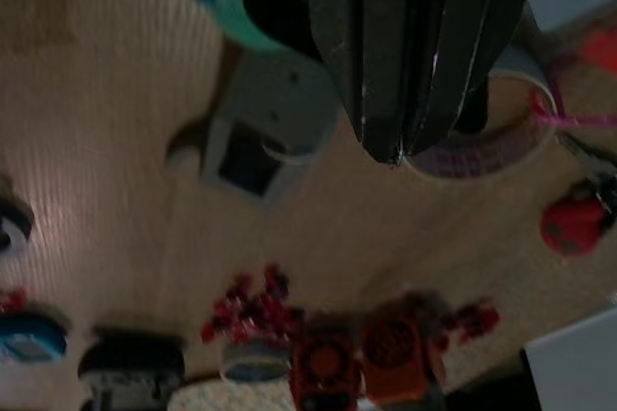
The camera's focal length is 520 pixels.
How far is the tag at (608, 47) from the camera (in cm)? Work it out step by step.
True size ≈ 1.9 cm
Endpoints: (600, 66), (615, 32)
Size in the image = √((615 − 600)² + (66 − 32)²) = 37 px
Depth = focal length × true size / size in the image = 520 × 1.9 / 37 = 26.7 cm
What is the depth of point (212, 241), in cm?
38.3
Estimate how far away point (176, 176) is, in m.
0.32
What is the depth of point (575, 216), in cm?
38.1
